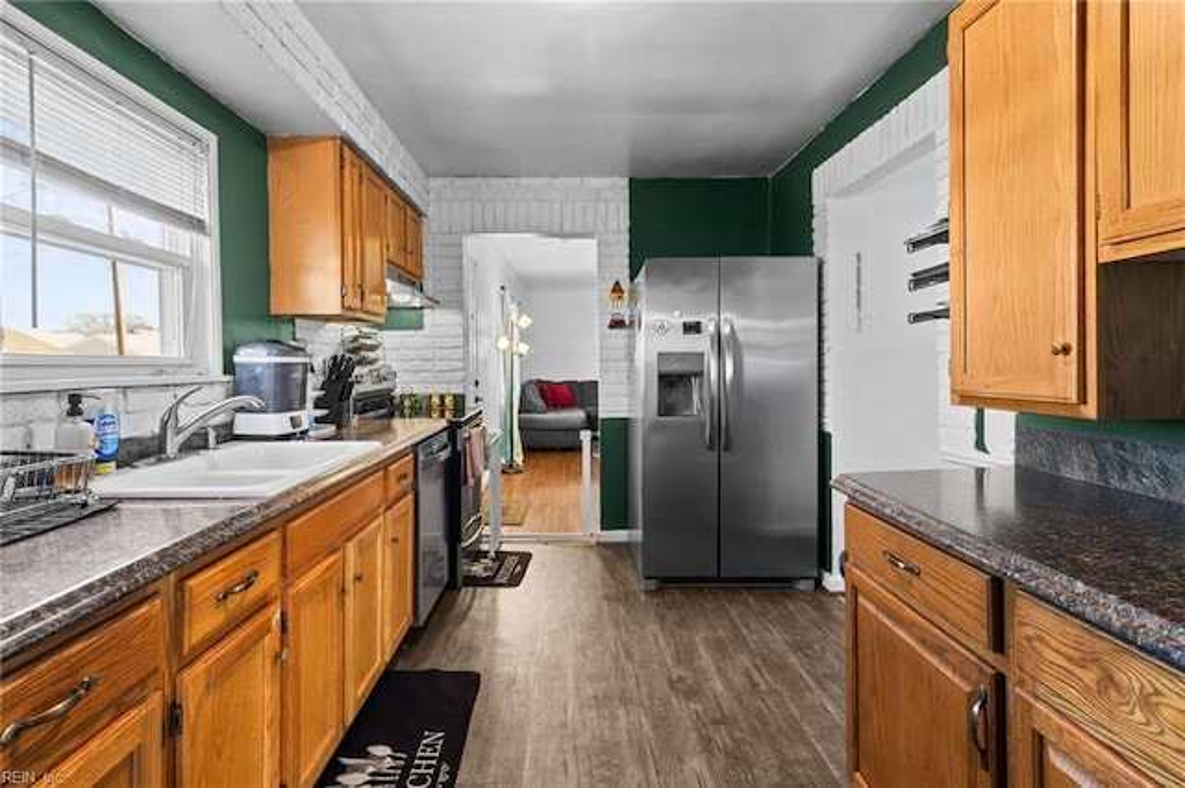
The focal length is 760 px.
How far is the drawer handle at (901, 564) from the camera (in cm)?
157.8
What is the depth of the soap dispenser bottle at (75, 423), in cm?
185.6
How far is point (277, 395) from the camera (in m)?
2.832
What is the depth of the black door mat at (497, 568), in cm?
431.1
